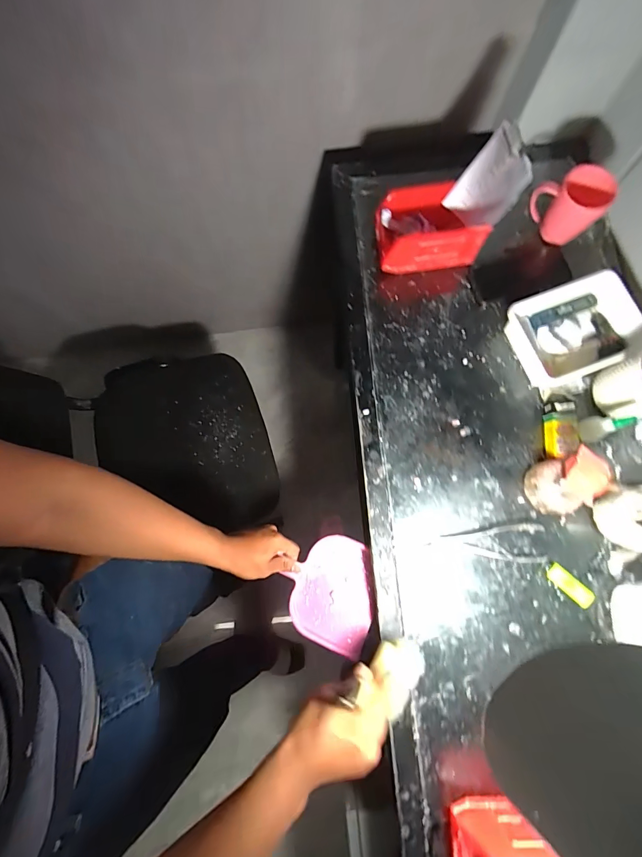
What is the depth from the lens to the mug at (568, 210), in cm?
64.2
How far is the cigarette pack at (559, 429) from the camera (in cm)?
60.3
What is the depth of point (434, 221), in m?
0.603
